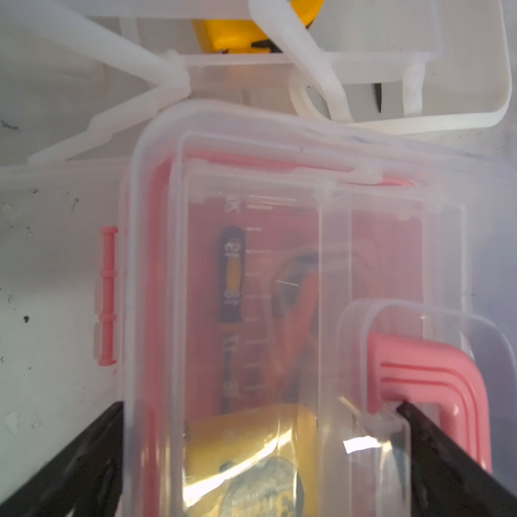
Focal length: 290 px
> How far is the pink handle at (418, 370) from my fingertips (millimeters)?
51
